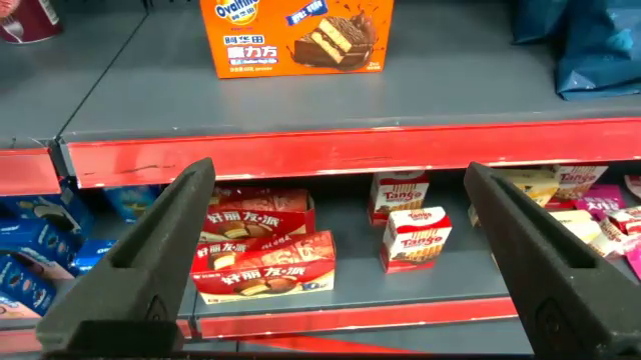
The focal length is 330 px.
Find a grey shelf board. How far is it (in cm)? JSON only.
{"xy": [459, 79], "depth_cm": 34.6}
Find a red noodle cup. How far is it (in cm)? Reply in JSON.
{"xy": [30, 21], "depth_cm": 39.7}
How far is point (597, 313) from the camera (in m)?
0.067
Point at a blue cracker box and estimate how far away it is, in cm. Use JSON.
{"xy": [43, 248], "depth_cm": 56.9}
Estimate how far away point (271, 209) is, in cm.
60.6
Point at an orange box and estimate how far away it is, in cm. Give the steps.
Pixel: (276, 38)
Edges: (208, 39), (388, 39)
Span in the image = 388 - 208 = 180 px
Physical span ≈ 17.7 cm
Distance from the camera = focal length * physical span / span in the image = 330 * 17.7 / 180 = 32.5 cm
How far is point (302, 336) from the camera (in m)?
0.629
